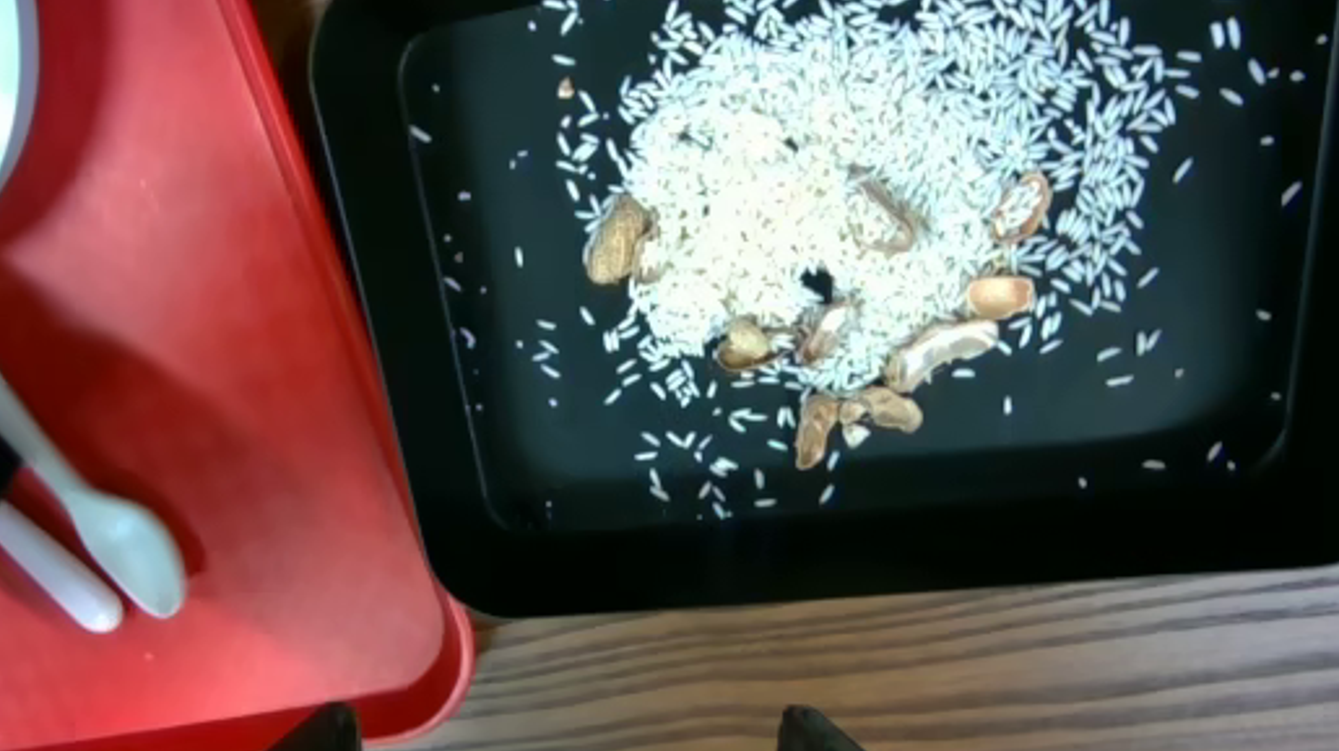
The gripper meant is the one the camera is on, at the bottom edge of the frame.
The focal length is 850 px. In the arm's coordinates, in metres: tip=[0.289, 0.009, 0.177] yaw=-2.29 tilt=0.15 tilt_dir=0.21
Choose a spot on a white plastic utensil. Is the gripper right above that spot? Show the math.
White plastic utensil: at (126, 539)
Spot straight below the gripper: (641, 357)
Gap right in the image ≈ -0.189 m
Gap up in the image ≈ -0.076 m
Image right, in the arm's axes = (cos(yaw), sin(yaw)) = (cos(-2.29), sin(-2.29)) = (-0.659, -0.752)
Image up, in the arm's axes = (-sin(yaw), cos(yaw)) = (0.752, -0.659)
Move = gap right × image right + gap up × image up = -0.189 × (-0.659, -0.752) + (-0.076) × (0.752, -0.659) = (0.067, 0.192) m
Goal = tip + move = (0.289, 0.009) + (0.067, 0.192) = (0.356, 0.201) m
Distance to move = √(0.067² + 0.192²) = 0.203 m
Lined up (within 0.02 m)? 0.203 ≥ 0.02, so no
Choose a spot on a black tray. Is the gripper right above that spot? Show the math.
Black tray: at (965, 510)
Spot straight below the gripper: (641, 357)
Gap right in the image ≈ 0.104 m
Gap up in the image ≈ -0.046 m
Image right, in the arm's axes = (cos(yaw), sin(yaw)) = (cos(-2.29), sin(-2.29)) = (-0.659, -0.752)
Image up, in the arm's axes = (-sin(yaw), cos(yaw)) = (0.752, -0.659)
Move = gap right × image right + gap up × image up = 0.104 × (-0.659, -0.752) + (-0.046) × (0.752, -0.659) = (-0.103, -0.048) m
Goal = tip + move = (0.289, 0.009) + (-0.103, -0.048) = (0.186, -0.039) m
Distance to move = √((-0.103)² + (-0.048)²) = 0.114 m
Lined up (within 0.02 m)? 0.114 ≥ 0.02, so no
